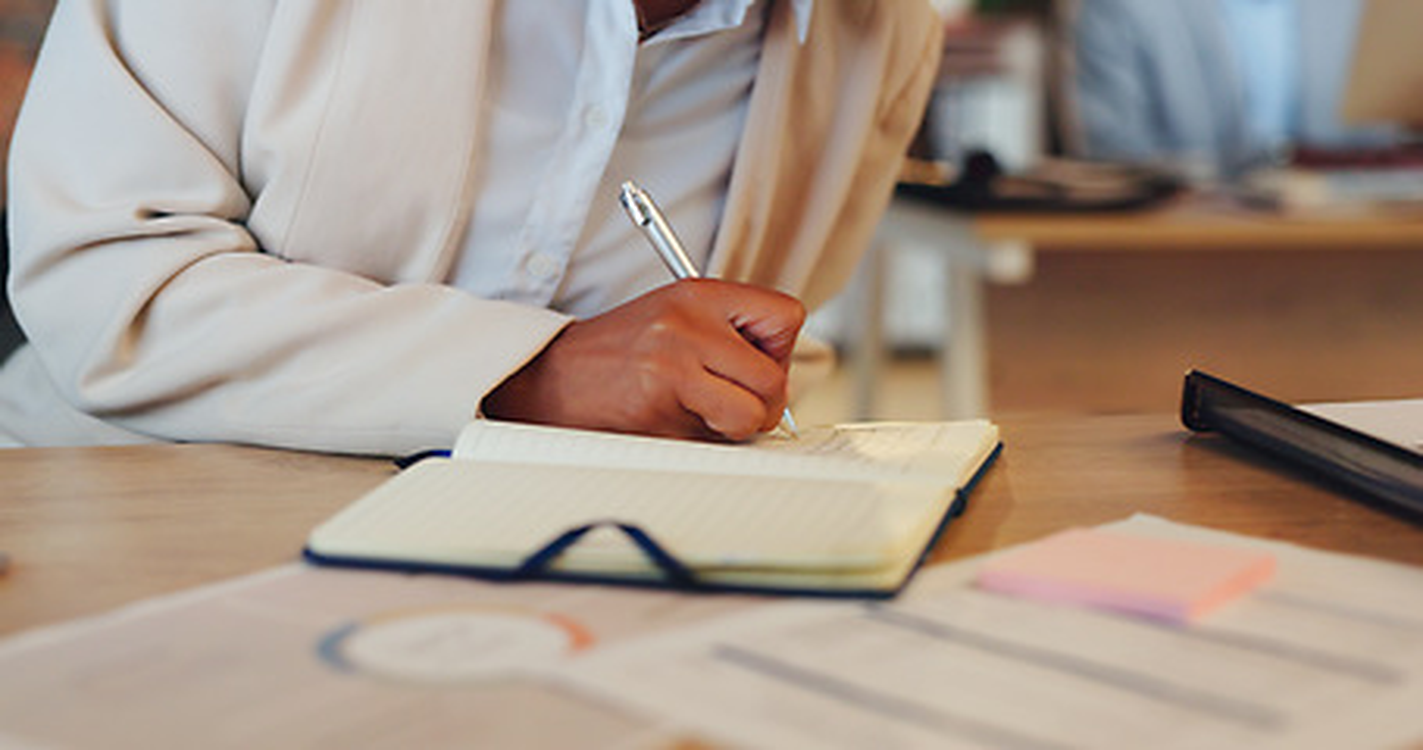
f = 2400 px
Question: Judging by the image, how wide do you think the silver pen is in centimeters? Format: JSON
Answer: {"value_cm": 0.9}

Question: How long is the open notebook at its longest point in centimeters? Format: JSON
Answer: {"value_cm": 22.9}

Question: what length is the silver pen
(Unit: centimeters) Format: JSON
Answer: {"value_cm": 14.2}

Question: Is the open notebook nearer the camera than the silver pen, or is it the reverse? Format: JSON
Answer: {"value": "open notebook"}

